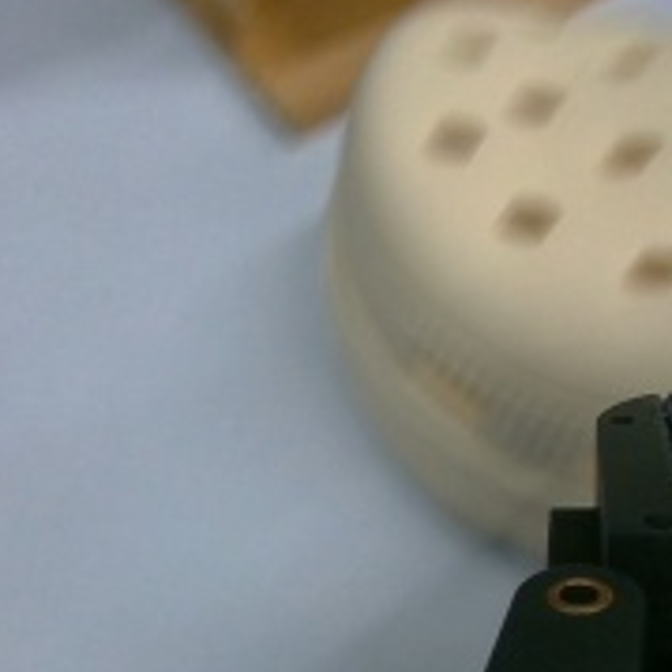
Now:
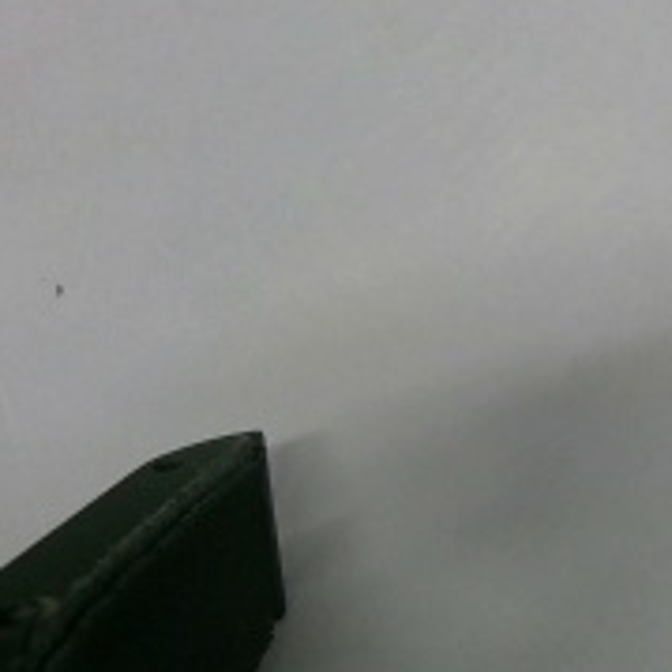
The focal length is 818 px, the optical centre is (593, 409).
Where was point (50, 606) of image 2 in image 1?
on the gripper
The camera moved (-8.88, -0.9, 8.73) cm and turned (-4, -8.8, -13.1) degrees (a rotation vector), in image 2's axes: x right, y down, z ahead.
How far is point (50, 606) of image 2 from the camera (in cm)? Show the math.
Same point in image 1: it moves with the camera, so can't triangulate
Depth ~ 6.3 cm
